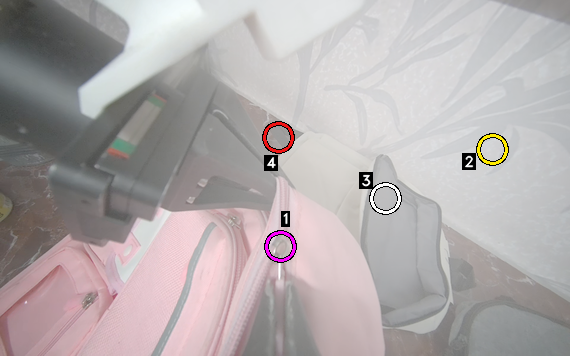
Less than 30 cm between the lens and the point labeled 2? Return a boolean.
False

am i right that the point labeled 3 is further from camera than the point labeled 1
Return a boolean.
True

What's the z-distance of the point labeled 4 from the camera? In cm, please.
54.0

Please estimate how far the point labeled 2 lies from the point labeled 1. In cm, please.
50.7

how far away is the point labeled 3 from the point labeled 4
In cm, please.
29.4

